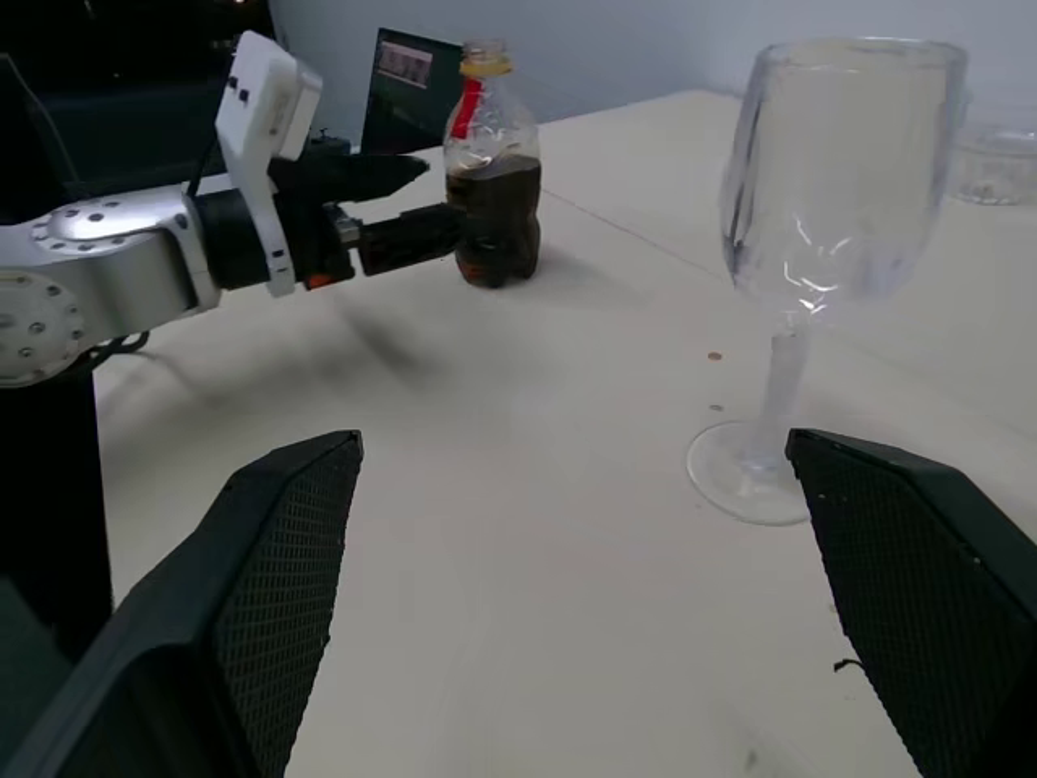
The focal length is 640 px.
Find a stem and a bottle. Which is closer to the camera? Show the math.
Stem: pixel (789, 347), depth ≈ 25.4 cm
Bottle: pixel (491, 146), depth ≈ 38.0 cm
Compare the depths: 25.4 < 38.0
Answer: stem
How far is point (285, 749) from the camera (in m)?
0.071
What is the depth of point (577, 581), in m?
0.246
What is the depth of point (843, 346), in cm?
36.3
